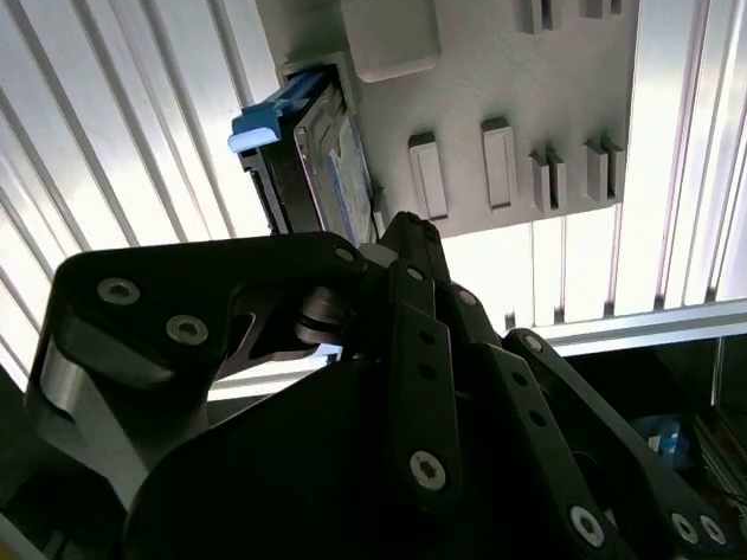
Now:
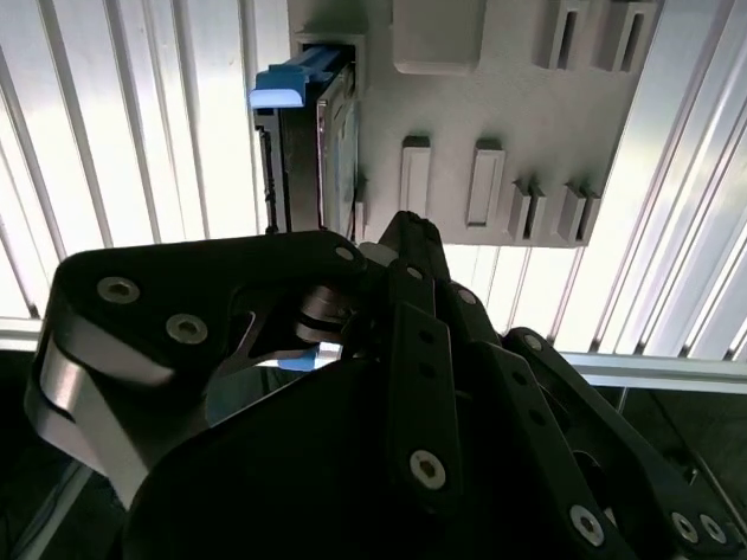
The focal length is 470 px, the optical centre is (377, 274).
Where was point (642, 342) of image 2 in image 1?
[712, 288]
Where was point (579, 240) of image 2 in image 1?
[612, 198]
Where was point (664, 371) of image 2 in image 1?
[744, 314]
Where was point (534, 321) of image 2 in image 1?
[587, 290]
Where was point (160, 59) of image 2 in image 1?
[167, 122]
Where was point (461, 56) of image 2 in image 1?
[422, 51]
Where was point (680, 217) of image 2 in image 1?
[720, 147]
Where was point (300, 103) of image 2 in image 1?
[275, 138]
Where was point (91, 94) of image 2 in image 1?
[118, 170]
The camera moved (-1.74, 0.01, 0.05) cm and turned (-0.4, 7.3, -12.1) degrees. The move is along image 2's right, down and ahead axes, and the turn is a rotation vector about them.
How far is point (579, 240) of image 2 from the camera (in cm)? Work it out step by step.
Match in image 1: (612, 198)
Lens distortion: small
With the camera's turn undone = (612, 198) rotated by (0.4, -7.3, 12.1) degrees = (552, 241)
Disparity in x = 552 - 579 = -27 px
Pixels from centre = 552 - 377 = 175 px
Depth = (focal length · move right - pixels from centre · move ahead) / disparity = (470 · (-1.74) - 175 · 0.05) / (-27) = (-817.8 - 8.75) / (-27) = -826.55 / (-27) = 30.6 cm
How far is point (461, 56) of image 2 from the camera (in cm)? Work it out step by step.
Match in image 1: (422, 51)
Lens distortion: small
With the camera's turn undone = (422, 51) rotated by (0.4, -7.3, 12.1) degrees = (408, 57)
Disparity in x = 408 - 461 = -53 px
Pixels from centre = 408 - 377 = 31 px
Depth = (focal length · move right - pixels from centre · move ahead) / disparity = (470 · (-1.74) - 31 · 0.05) / (-53) = (-817.8 - 1.55) / (-53) = -819.35 / (-53) = 15.5 cm
